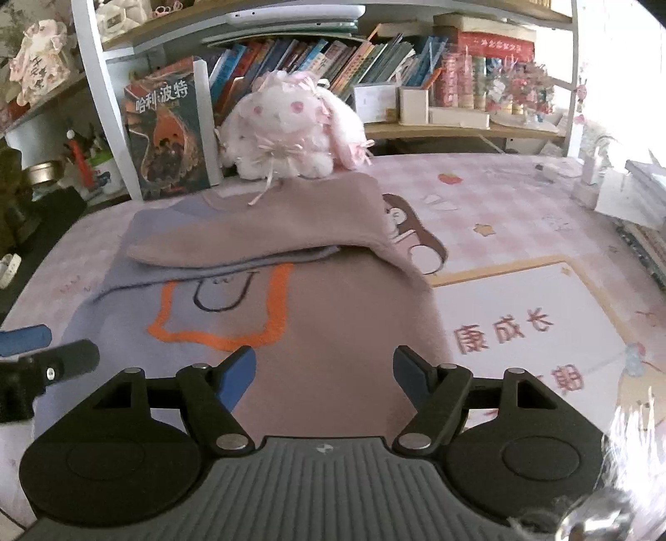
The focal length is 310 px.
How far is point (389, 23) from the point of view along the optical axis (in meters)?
0.461

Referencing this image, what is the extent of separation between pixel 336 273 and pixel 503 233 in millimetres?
208

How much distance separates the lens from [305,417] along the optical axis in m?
0.190

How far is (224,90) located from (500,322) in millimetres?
572

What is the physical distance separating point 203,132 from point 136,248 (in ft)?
0.757

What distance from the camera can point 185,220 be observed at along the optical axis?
391 millimetres

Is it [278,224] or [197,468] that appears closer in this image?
[197,468]

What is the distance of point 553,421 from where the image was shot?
0.169 ft

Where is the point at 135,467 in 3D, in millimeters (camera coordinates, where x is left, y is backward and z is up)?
(35, -43, -36)

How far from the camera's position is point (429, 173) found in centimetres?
44.8

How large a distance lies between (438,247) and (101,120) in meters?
0.602

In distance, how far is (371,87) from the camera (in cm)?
48.9

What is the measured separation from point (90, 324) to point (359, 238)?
0.308 metres

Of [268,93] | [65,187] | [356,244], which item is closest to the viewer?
[356,244]

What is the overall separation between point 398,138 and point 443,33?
0.284 metres

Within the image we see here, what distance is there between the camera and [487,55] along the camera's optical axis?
44.4cm

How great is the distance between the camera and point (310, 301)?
26.7 centimetres

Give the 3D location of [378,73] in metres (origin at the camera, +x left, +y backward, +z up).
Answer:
(-0.108, -0.488, 0.384)

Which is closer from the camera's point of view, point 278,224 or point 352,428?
point 352,428

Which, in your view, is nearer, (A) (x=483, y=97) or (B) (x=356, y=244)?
(B) (x=356, y=244)

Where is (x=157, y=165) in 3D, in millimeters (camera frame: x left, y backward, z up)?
(291, -469, 198)

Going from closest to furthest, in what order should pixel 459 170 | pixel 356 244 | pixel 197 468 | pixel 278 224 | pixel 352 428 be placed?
pixel 197 468, pixel 352 428, pixel 356 244, pixel 278 224, pixel 459 170

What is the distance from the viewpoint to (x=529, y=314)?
0.232 metres
